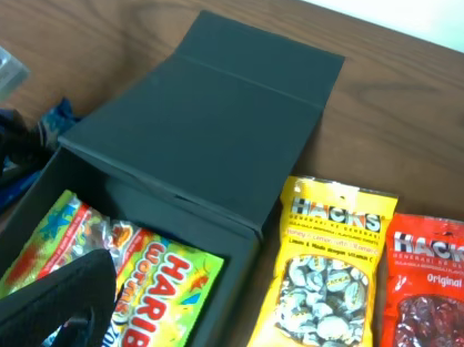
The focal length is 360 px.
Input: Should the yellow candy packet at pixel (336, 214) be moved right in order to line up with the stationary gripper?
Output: nope
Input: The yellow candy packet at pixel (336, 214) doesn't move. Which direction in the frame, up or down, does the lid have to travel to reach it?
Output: down
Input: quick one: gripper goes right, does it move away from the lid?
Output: yep
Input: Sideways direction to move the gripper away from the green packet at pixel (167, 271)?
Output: right
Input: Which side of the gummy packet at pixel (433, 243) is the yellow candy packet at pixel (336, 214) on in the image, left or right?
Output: left
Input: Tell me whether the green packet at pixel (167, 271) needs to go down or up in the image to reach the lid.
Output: up
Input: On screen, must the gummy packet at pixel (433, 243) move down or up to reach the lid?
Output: up
